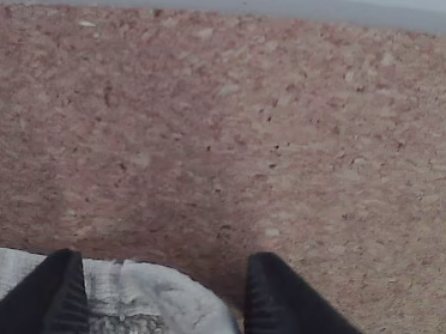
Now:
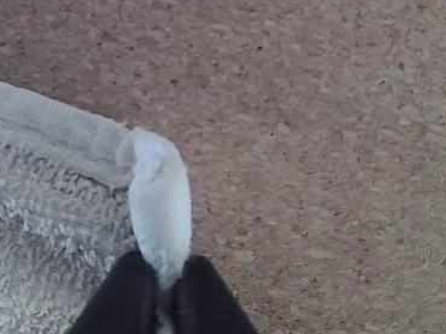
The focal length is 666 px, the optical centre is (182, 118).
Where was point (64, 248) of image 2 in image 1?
out of view
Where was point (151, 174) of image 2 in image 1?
moved
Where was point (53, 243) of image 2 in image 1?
out of view
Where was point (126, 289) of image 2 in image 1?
on the gripper
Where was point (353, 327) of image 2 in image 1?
out of view
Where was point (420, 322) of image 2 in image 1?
out of view
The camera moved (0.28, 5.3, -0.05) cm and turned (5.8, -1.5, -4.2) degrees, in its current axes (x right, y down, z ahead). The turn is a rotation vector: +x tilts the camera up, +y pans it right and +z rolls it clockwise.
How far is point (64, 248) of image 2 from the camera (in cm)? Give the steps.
In image 1: out of view, so can't triangulate
Depth by eye: about 10.1 cm
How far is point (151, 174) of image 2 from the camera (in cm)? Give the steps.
In image 1: it moved, so can't triangulate
Depth by eye: about 9.5 cm
